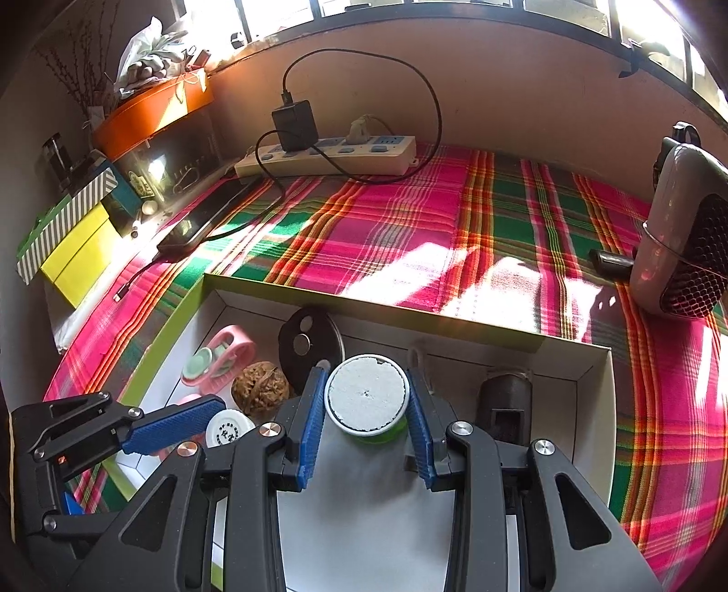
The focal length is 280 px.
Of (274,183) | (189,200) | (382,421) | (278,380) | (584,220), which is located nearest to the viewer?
(382,421)

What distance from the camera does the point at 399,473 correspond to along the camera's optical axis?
10.9cm

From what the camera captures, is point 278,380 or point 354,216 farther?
point 354,216

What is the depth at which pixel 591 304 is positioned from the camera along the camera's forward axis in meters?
0.144

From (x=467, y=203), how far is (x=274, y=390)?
0.220 metres

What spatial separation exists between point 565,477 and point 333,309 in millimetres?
122

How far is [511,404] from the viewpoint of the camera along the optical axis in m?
0.098

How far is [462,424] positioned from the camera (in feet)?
0.257

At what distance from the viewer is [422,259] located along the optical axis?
19.1 centimetres

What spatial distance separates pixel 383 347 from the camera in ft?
0.488

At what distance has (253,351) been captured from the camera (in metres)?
0.153

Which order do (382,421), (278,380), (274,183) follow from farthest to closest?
(274,183)
(278,380)
(382,421)

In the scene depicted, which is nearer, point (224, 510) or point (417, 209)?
point (224, 510)

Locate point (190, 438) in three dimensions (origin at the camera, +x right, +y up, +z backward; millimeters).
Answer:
(-91, -71, -117)

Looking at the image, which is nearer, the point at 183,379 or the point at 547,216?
the point at 183,379

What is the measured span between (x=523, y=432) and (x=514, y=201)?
8.65 inches

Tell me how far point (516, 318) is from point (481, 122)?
29.2cm

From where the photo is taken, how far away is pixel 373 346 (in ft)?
0.493

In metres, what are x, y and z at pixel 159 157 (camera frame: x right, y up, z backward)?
(-0.338, 0.247, -0.329)

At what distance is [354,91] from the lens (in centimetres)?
31.6

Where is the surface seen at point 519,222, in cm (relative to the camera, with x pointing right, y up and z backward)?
(13.7, 7.2, -20.7)

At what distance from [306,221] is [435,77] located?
26.2 centimetres

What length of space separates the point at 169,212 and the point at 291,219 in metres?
0.286
